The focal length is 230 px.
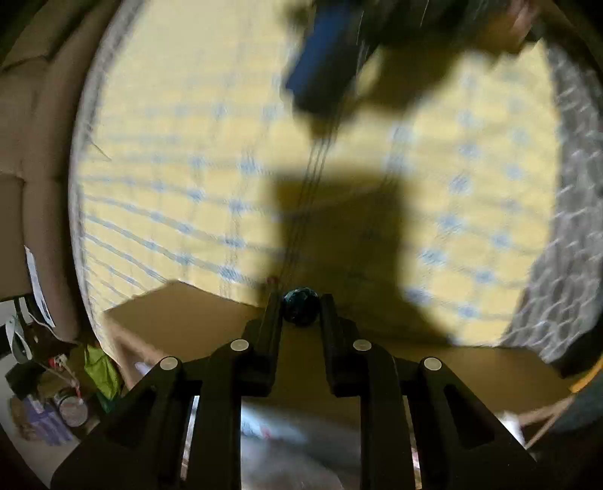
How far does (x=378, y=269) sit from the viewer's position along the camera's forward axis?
160 mm

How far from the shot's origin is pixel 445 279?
148 millimetres

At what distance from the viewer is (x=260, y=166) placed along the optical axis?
0.537ft

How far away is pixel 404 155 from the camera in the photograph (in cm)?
13.8

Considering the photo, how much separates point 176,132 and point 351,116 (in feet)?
0.51

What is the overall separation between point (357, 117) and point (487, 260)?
145 mm

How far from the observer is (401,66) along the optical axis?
12.1cm

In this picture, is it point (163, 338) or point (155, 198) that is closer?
point (163, 338)

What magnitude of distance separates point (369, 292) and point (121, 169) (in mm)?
288

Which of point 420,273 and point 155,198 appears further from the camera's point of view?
point 155,198

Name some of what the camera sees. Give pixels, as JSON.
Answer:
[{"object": "cardboard box", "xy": [181, 320]}]

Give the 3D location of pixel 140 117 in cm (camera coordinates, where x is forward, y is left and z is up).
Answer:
(18.3, 17.4, 13.8)

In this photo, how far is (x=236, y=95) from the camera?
0.515 feet

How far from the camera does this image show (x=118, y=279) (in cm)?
24.5

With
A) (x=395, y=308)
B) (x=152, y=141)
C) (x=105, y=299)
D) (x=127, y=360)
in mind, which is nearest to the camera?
(x=127, y=360)

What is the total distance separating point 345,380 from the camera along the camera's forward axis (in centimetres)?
6.2

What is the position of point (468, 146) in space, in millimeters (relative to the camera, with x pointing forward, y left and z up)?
(123, -121, 69)

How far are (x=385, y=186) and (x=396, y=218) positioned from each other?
0.02 metres
